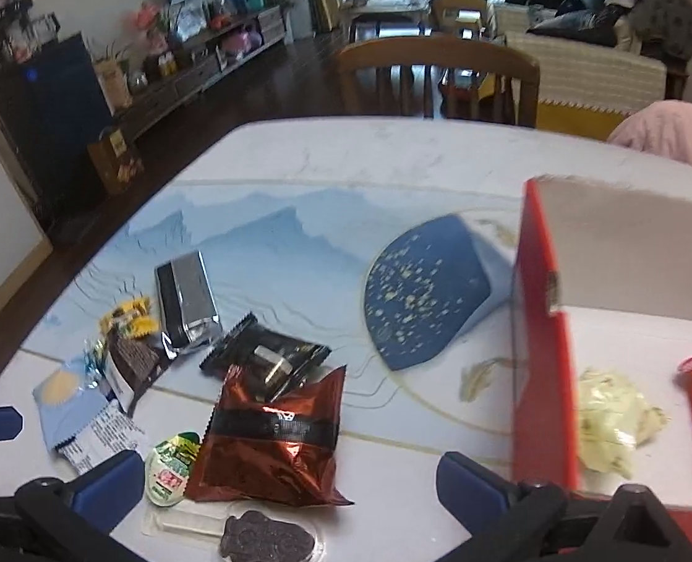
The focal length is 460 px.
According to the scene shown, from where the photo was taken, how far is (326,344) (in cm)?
33.7

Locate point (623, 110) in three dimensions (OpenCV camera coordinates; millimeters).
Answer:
(1171, -753, 1595)

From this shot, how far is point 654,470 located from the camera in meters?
0.229

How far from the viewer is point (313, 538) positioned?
223 millimetres

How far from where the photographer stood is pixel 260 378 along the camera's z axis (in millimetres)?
291

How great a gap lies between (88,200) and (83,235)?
303 millimetres

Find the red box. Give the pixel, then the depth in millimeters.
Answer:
(544,372), 205 millimeters

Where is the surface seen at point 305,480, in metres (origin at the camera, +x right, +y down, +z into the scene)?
(-0.020, 0.100, 0.218)

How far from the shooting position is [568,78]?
1.603 meters

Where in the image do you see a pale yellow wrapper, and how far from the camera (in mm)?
(612,421), 212 mm

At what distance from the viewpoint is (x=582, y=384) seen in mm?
234

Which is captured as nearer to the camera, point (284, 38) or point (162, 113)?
point (162, 113)

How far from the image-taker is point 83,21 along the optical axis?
219.8 centimetres

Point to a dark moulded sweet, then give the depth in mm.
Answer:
(266, 542), 223 mm

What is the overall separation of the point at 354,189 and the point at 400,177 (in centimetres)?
5.4

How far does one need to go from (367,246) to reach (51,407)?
300mm

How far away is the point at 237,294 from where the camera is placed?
0.389 m

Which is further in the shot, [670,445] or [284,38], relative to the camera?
[284,38]

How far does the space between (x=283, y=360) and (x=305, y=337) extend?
1.91 inches

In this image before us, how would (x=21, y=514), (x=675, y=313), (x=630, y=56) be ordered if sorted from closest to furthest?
(x=21, y=514)
(x=675, y=313)
(x=630, y=56)
